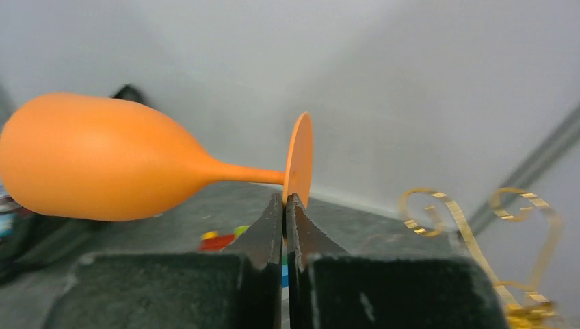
> What's the z-distance of the point at (491, 236) from the camera? Round it. Use a full sentence.
In camera coordinates, the point at (491, 236) has a depth of 61 cm.
> Could you tell me how far apart the point at (570, 123) and the point at (446, 251) really are? Round it. Use a full sentence.
The segment joining the point at (570, 123) and the point at (446, 251) has a length of 32 cm.
> Any idea how far the point at (257, 44) is from the point at (261, 205)? Round it. Use a full sentence.
The distance of the point at (257, 44) from the point at (261, 205) is about 34 cm.
> Is the point at (257, 44) or is the point at (131, 96) the farther one from the camera? Use a full sentence.
Between the point at (257, 44) and the point at (131, 96), the object deeper in the scene is the point at (131, 96).
> What is the distance between the camera and the point at (143, 59)? Round it. Use a full sentence.
The camera sees the point at (143, 59) at a depth of 59 cm.
> In this picture, how far from the camera is the point at (261, 205)? Round it. Use a full sentence.
In this image, the depth of the point at (261, 205) is roughly 67 cm.
> For the log: distance between the point at (131, 96) and the point at (143, 59)? Round it. Use a full sentence.
The actual distance between the point at (131, 96) and the point at (143, 59) is close to 8 cm.
